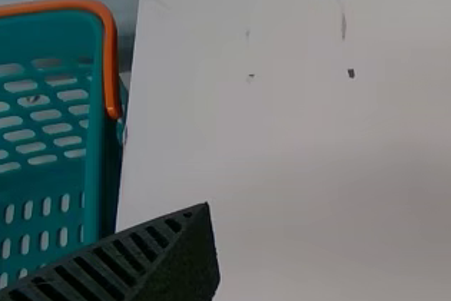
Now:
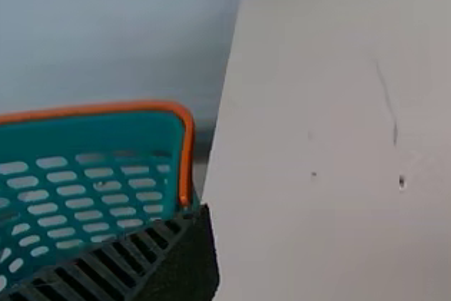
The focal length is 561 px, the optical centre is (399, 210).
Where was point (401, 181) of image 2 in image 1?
[351, 75]
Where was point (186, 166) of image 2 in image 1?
[110, 73]
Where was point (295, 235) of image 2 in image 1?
[236, 143]
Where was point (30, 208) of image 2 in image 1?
out of view
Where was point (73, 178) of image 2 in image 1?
out of view
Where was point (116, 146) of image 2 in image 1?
[34, 55]
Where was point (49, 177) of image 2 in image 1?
out of view
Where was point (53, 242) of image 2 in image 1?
out of view
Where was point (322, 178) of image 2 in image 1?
[262, 76]
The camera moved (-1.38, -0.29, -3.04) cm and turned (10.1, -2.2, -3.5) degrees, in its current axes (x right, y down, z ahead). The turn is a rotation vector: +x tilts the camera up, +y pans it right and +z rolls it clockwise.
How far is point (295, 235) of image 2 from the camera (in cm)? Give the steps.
Same point in image 1: (236, 143)
Lens distortion: small
Without the rotation = (236, 143) rotated by (-10.1, 2.2, 3.5) degrees = (261, 233)
Parallax in x = 261 - 295 = -34 px
Pixels from centre = 261 - 399 = -138 px
Depth = (focal length · move right - pixels from centre · move ahead) / parallax = (561 · (-1.38) - (-138) · (-3.04)) / (-34) = (-774.18 - 419.52) / (-34) = -1193.7 / (-34) = 35.1 cm
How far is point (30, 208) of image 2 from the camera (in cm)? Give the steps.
Same point in image 1: out of view, so can't triangulate
Depth ≈ 52.4 cm
